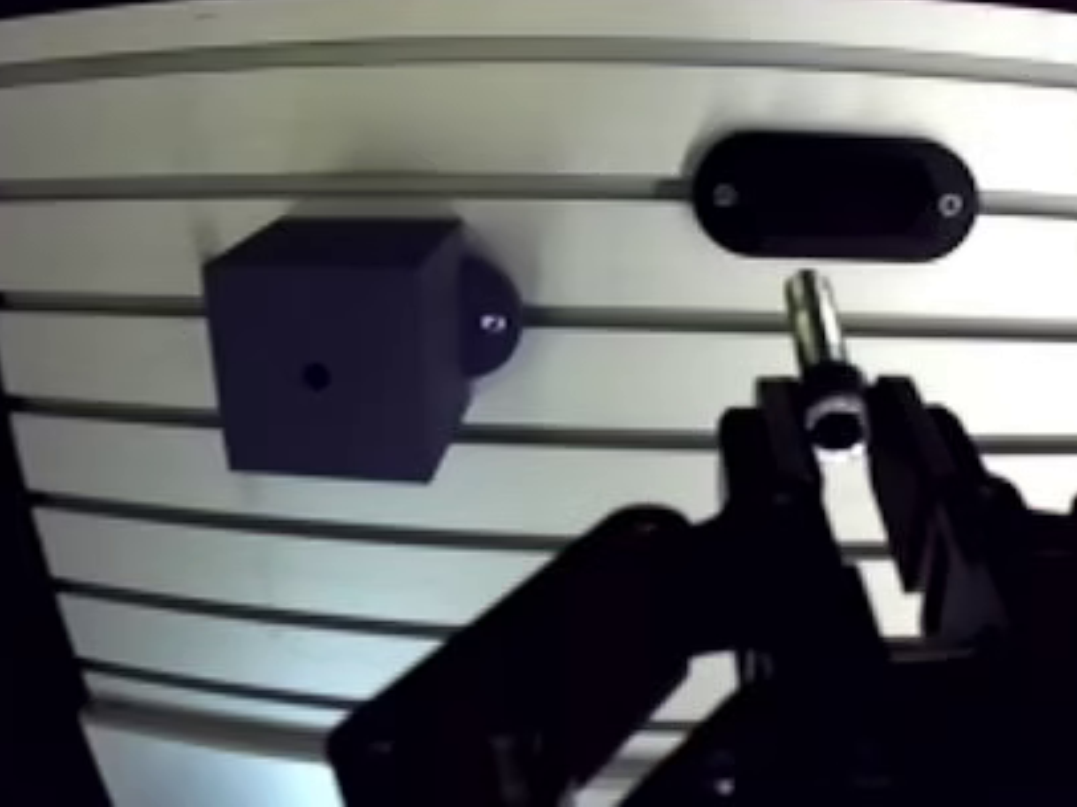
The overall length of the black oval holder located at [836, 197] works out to 0.104 m.
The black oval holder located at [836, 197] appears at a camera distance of 0.352 m.
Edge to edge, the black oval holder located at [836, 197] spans 0.044 m.
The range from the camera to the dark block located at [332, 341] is 0.314 m.
